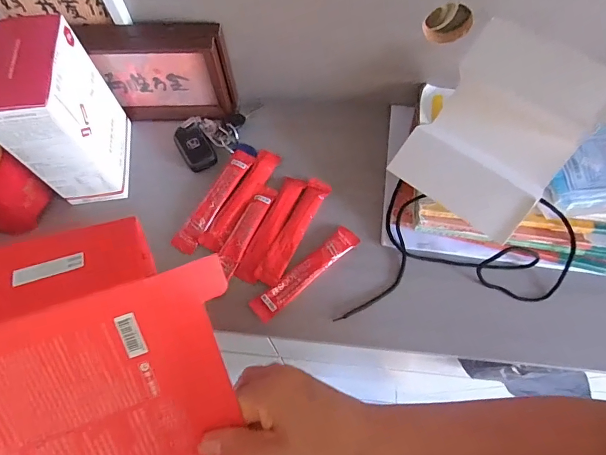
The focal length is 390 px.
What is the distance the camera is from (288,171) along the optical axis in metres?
0.523

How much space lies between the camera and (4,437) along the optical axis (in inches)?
9.82

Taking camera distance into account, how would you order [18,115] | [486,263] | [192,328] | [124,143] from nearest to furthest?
[192,328], [18,115], [486,263], [124,143]

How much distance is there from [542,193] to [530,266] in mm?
83

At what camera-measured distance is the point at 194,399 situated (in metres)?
0.278

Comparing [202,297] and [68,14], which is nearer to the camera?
[202,297]

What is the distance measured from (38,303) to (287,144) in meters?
0.354

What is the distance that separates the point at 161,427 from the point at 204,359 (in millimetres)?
58

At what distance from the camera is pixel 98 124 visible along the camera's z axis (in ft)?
1.451

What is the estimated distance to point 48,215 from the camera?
49.9 cm

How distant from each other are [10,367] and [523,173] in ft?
1.693

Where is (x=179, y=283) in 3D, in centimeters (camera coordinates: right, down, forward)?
(-8.3, 3.8, 26.6)

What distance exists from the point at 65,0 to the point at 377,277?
0.475 metres

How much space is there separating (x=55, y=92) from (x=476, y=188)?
16.99 inches

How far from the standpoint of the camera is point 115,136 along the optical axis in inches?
19.25

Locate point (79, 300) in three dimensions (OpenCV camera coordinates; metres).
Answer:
(-0.145, 0.048, 0.257)

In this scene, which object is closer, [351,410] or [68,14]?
[351,410]

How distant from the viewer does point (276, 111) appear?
0.544 meters

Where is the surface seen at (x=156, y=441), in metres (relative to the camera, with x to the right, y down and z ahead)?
(-0.103, 0.150, 0.278)

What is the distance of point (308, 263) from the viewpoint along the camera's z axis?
45.8 centimetres

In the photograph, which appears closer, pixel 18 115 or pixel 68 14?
pixel 18 115

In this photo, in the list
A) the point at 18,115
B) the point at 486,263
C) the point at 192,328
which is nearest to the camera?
the point at 192,328

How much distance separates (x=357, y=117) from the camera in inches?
21.74
